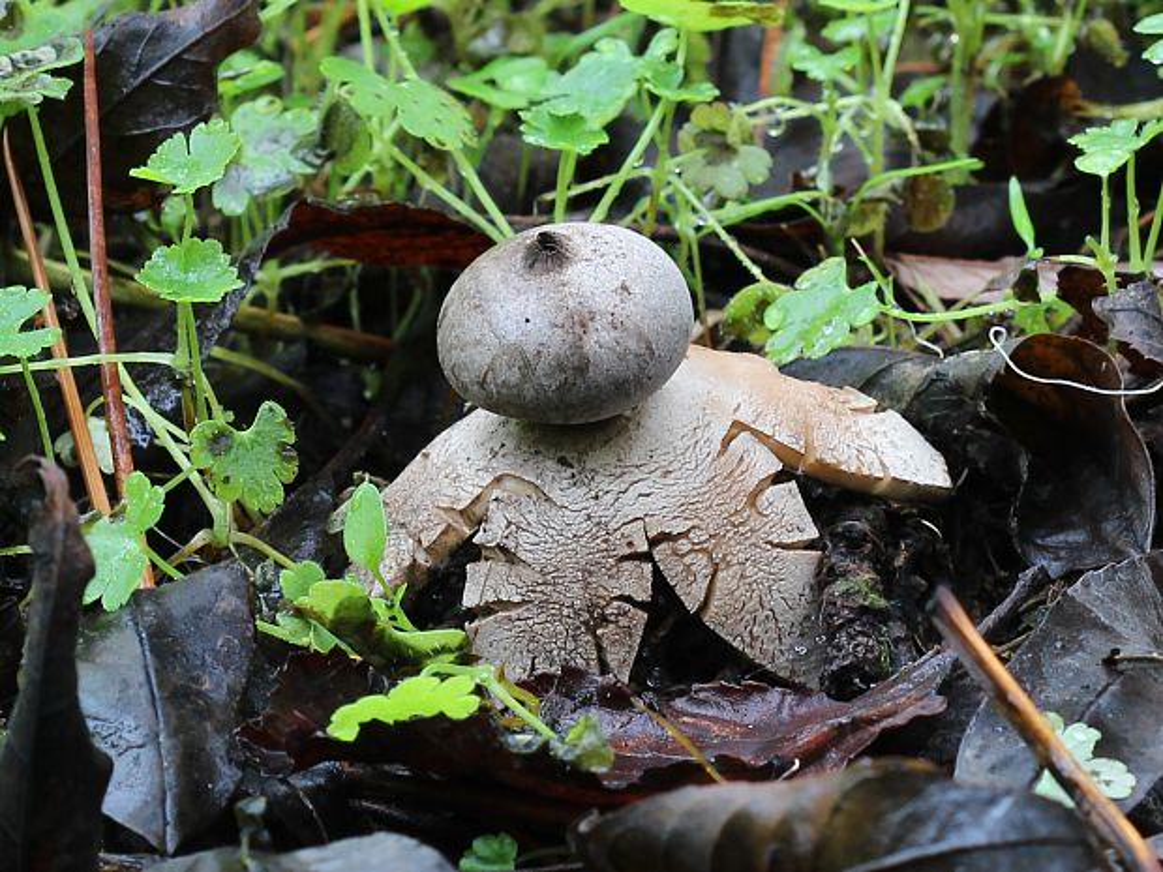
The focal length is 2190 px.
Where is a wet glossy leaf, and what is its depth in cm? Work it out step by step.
Location: (377, 235)
Edge pixels: (274, 225), (490, 242)
Apparent size = √((490 - 274)² + (242 - 225)²) = 217 px
Actual size ≈ 2.8 cm
Distance from the camera = focal length × actual size / apparent size = 2190 × 2.8 / 217 = 28.3 cm
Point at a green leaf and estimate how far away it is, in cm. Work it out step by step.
Location: (407, 704)
Edge pixels: (329, 724), (475, 689)
Apparent size = √((475 - 329)² + (724 - 689)²) = 150 px
Actual size ≈ 1.4 cm
Distance from the camera = focal length × actual size / apparent size = 2190 × 1.4 / 150 = 20.4 cm
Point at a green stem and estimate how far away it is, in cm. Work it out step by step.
Location: (951, 314)
Edge pixels: (884, 314), (1025, 304)
Apparent size = √((1025 - 884)² + (314 - 304)²) = 141 px
Actual size ≈ 1.7 cm
Distance from the camera = focal length × actual size / apparent size = 2190 × 1.7 / 141 = 26.4 cm
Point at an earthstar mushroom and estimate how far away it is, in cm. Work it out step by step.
Location: (648, 507)
Edge pixels: (389, 546), (940, 462)
Apparent size = √((940 - 389)² + (546 - 462)²) = 557 px
Actual size ≈ 6.2 cm
Distance from the camera = focal length × actual size / apparent size = 2190 × 6.2 / 557 = 24.4 cm
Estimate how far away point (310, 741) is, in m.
0.217
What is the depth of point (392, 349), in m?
0.309
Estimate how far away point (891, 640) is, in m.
0.238
